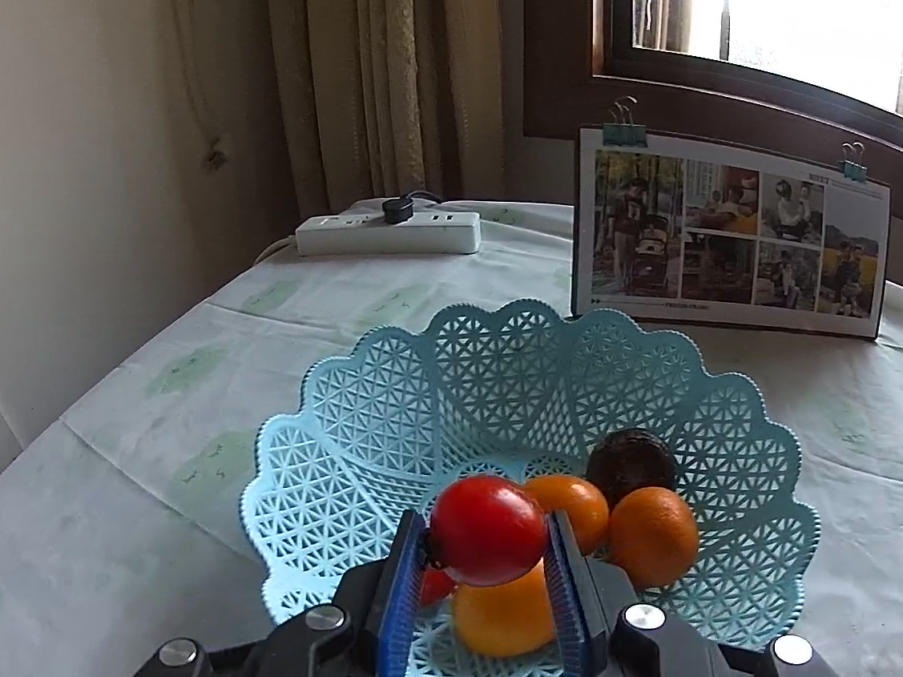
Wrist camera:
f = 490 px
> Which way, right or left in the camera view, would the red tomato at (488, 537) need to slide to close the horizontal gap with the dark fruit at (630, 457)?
Right
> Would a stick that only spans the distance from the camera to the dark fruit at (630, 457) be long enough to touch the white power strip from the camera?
No
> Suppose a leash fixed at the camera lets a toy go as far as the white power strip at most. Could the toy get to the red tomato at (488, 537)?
Yes
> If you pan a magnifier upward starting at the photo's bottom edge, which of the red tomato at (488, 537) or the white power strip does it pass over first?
The red tomato
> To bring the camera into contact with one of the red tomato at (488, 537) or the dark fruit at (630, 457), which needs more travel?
The dark fruit
